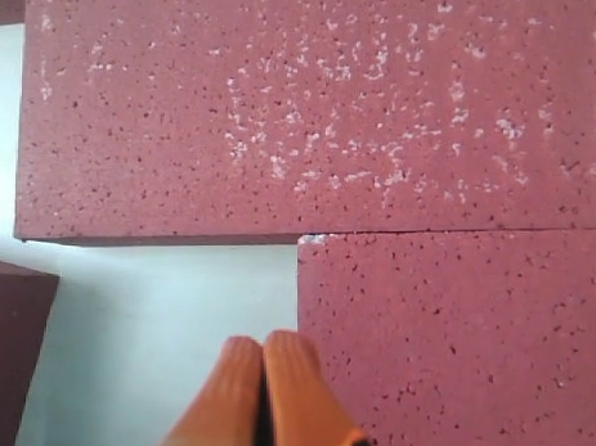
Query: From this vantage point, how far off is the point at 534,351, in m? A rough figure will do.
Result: 0.22 m
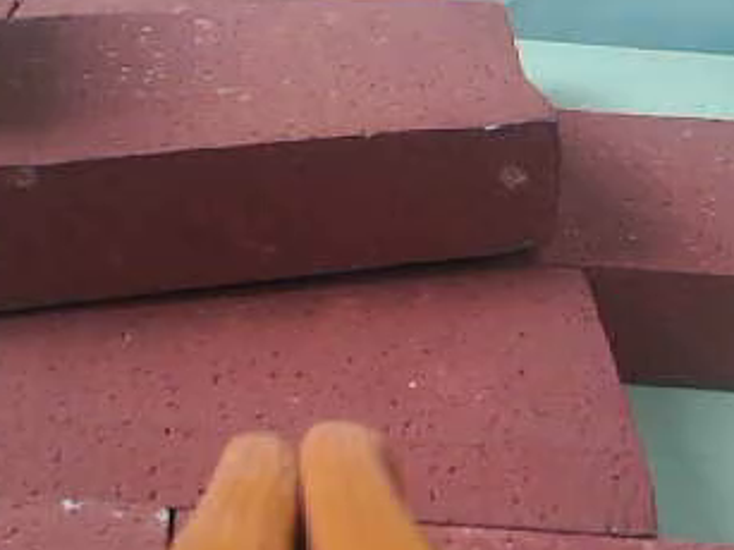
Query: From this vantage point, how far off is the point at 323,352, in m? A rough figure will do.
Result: 0.35 m
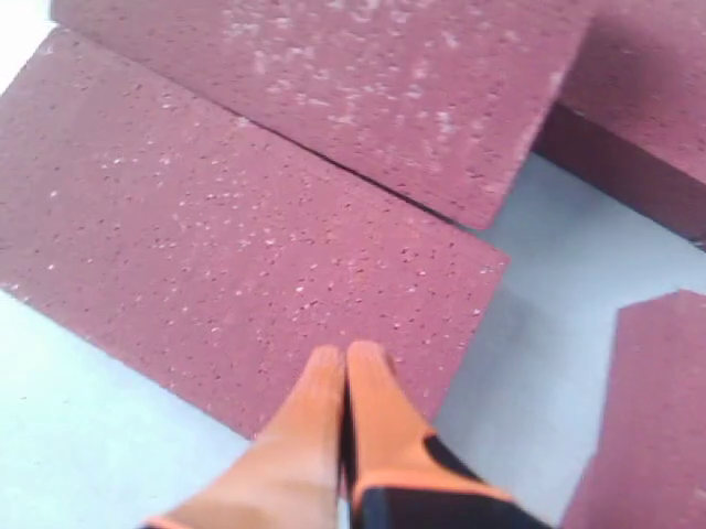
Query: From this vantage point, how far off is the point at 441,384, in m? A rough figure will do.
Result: 0.22 m
